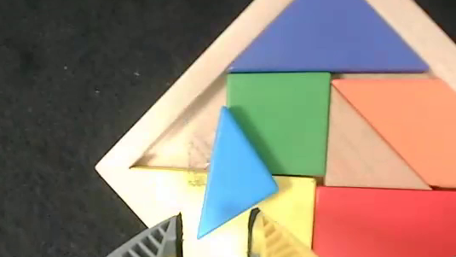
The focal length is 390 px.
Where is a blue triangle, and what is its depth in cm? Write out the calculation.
Location: (233, 172)
Edges: (208, 172), (275, 183)
Apparent size = sqrt((275 - 208)**2 + (183 - 172)**2) = 68 px
Actual size ~ 2.4 cm
Distance from the camera = focal length * actual size / apparent size = 390 * 2.4 / 68 = 13.8 cm
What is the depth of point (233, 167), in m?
0.135
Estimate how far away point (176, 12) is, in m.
0.148
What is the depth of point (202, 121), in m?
0.149
